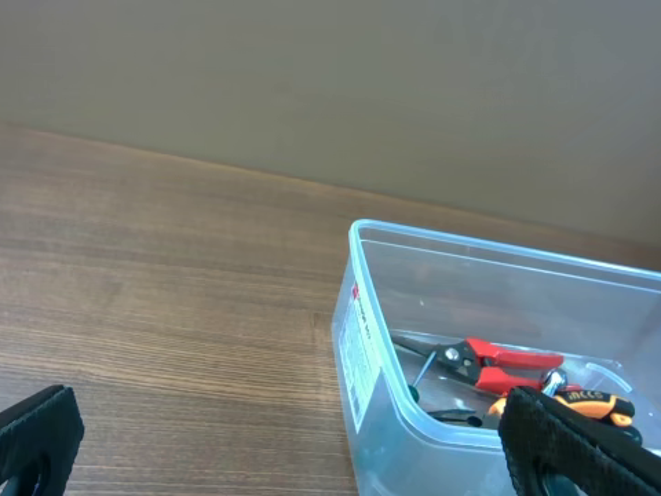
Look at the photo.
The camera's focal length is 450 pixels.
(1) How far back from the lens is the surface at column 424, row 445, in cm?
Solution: 20.2 cm
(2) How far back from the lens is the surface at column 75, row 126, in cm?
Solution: 55.7 cm
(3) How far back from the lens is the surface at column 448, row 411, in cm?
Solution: 32.2 cm
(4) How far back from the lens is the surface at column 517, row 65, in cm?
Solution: 57.9 cm
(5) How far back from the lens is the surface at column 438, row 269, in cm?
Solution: 36.8 cm
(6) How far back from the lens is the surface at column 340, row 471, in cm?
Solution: 27.0 cm
